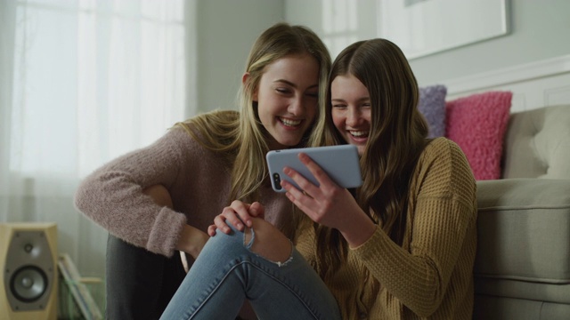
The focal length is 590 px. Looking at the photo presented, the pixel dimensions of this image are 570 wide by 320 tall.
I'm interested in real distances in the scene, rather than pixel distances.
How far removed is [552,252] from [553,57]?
1.25m

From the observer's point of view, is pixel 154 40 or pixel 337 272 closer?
pixel 337 272

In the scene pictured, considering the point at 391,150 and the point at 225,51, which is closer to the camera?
the point at 391,150

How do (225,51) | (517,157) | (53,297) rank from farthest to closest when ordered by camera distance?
1. (225,51)
2. (53,297)
3. (517,157)

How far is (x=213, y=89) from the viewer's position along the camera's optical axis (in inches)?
133

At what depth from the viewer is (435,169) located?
106cm

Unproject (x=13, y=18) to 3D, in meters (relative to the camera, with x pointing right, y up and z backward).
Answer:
(-1.25, 0.65, -2.72)

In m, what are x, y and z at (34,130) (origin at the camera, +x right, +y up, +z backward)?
(-1.17, 0.14, -2.76)

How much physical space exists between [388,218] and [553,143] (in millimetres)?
867

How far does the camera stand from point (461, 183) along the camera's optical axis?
1.04 m

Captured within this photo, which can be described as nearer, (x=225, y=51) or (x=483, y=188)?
(x=483, y=188)

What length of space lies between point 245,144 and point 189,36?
1.95 meters

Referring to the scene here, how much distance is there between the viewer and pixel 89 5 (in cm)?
293

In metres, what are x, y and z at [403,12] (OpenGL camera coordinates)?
(0.53, 0.67, -2.67)

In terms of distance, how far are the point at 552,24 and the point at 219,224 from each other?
60.7 inches

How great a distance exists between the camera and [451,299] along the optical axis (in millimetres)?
1046

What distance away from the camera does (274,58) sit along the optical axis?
1.44 meters

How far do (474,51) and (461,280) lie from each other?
1.48 m

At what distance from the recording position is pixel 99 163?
9.59 feet

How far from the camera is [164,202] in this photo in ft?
4.68

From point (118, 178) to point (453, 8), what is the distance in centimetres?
164

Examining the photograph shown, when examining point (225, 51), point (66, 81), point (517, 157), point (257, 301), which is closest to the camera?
point (257, 301)

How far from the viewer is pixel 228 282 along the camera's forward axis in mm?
1037
